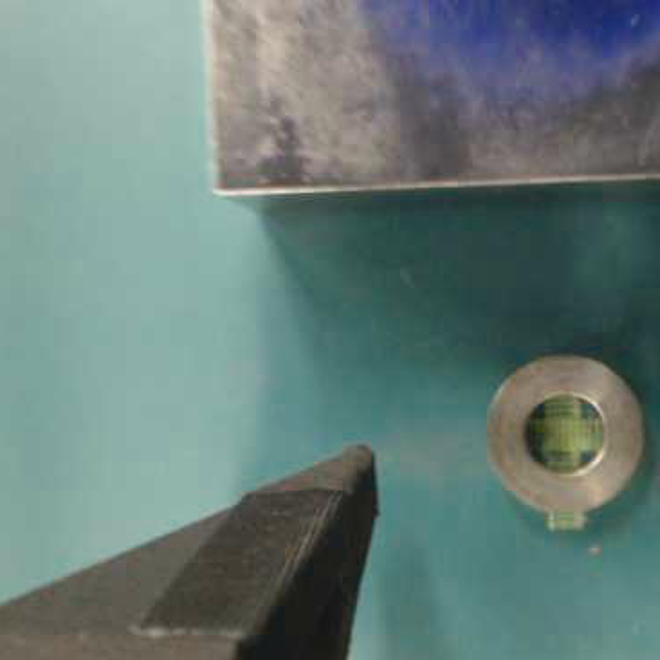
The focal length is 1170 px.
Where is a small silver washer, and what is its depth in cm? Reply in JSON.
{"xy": [563, 433], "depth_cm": 17.8}
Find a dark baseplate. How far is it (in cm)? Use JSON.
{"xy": [632, 89], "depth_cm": 15.1}
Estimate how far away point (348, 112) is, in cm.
15.1
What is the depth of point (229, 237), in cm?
17.7
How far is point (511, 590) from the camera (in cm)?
18.2
